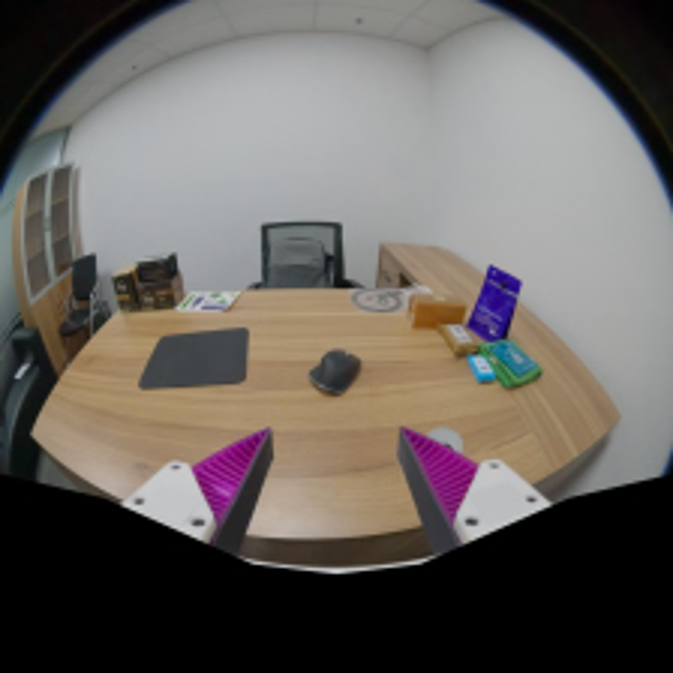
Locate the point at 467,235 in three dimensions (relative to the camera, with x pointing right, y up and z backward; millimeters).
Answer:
(768, 587, -1337)

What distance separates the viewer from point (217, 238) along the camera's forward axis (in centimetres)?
178.5

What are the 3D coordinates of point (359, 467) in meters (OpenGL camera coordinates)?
(0.032, -0.191, -0.348)

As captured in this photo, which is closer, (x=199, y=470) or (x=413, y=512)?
(x=199, y=470)

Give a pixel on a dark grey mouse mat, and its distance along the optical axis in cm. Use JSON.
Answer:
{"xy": [196, 359], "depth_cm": 53.4}

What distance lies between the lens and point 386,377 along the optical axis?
0.52 meters

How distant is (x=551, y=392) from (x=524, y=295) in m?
0.63

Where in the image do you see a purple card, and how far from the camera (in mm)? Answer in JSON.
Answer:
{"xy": [497, 298], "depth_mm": 613}

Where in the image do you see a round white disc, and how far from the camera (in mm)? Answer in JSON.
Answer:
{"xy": [380, 298], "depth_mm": 838}

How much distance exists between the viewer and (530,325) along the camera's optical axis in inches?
29.60

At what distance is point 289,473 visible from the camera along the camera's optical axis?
335 mm

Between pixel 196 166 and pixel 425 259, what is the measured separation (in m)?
1.74

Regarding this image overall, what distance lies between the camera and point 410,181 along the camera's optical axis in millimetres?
1659

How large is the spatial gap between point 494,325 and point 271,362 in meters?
0.58

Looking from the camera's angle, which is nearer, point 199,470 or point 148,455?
point 199,470

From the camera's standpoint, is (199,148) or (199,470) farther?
(199,148)

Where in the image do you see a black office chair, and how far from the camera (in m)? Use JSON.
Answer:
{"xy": [295, 256], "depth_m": 1.193}

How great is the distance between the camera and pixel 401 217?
1.81 m

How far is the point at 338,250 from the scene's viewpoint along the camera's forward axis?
1.30 metres

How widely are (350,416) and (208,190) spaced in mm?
1925

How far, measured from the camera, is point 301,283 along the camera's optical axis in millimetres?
1193

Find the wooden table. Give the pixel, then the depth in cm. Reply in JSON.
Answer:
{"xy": [301, 446], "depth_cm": 37.7}
